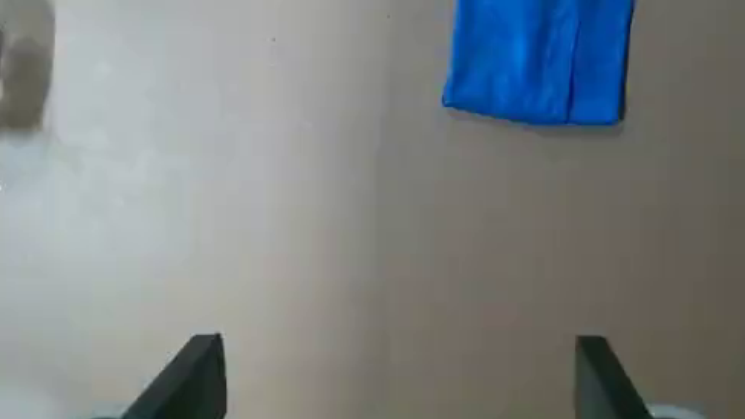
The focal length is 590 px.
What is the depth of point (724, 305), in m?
0.609
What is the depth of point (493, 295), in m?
0.615
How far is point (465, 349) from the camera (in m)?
0.624
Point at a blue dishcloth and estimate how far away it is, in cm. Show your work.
Position in the image: (542, 31)
Opposite edges: (458, 6), (627, 33)
Size in the image = sqrt((627 - 458)^2 + (33 - 6)^2) = 171 px
Real size ≈ 16.5 cm
Distance from the camera = focal length * real size / size in the image = 590 * 16.5 / 171 = 56.9 cm
